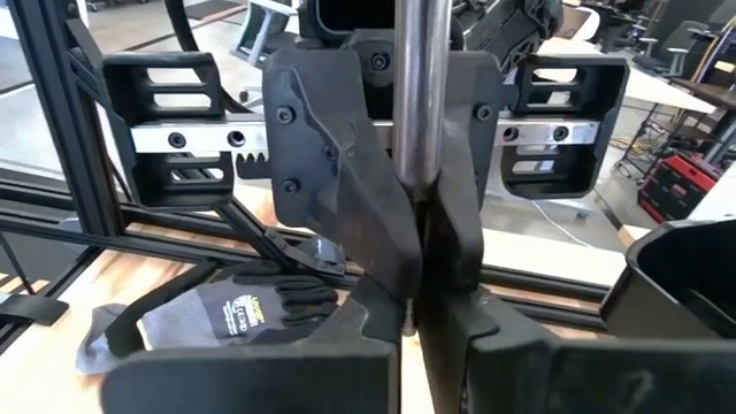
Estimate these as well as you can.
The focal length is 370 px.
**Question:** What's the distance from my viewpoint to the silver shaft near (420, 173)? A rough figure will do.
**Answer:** 8 centimetres.

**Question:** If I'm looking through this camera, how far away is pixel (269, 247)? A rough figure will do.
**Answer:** 43 centimetres.

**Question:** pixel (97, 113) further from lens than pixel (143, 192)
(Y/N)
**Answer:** Y.

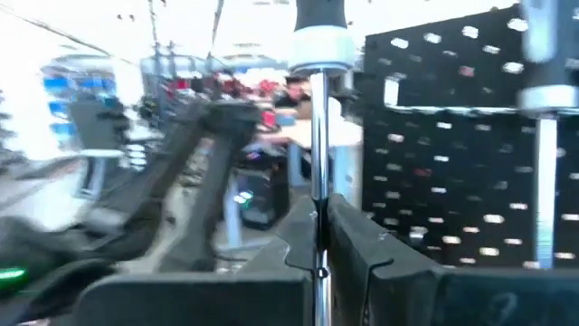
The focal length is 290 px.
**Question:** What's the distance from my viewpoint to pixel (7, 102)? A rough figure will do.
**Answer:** 397 centimetres.

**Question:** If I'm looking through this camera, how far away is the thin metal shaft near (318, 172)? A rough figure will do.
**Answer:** 10 centimetres.

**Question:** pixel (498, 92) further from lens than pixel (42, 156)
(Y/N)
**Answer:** N.

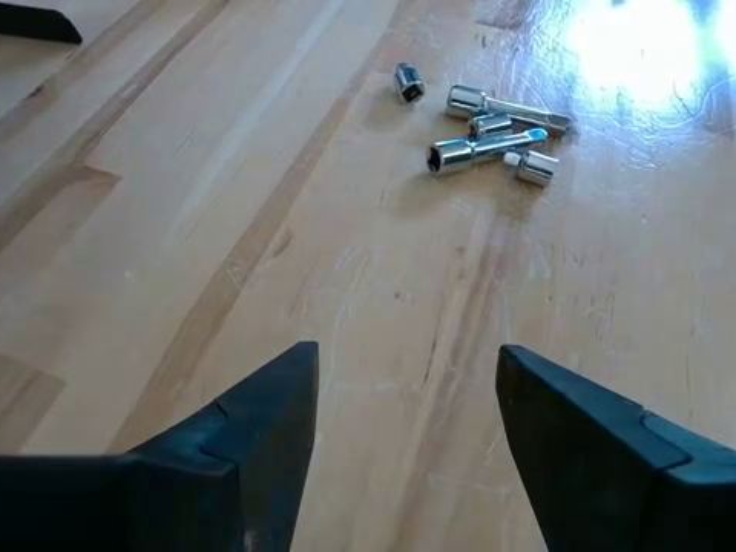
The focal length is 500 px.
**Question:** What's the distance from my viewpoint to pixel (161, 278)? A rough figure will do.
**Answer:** 22 centimetres.

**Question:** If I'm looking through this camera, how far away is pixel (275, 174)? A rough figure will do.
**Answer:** 26 centimetres.

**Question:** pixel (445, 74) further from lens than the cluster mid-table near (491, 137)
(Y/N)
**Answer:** Y.

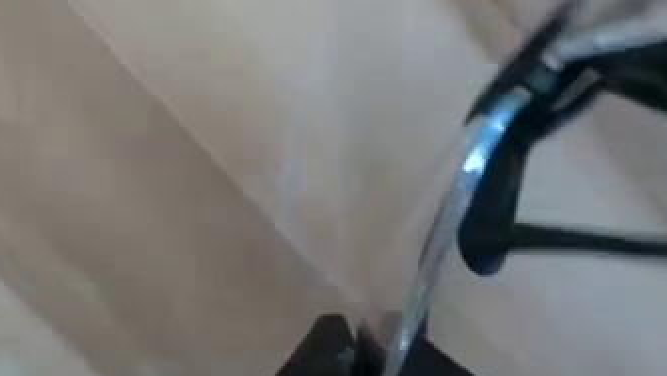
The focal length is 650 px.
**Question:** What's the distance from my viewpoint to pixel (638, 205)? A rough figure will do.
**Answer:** 14 centimetres.

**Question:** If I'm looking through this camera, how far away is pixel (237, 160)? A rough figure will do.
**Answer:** 13 centimetres.

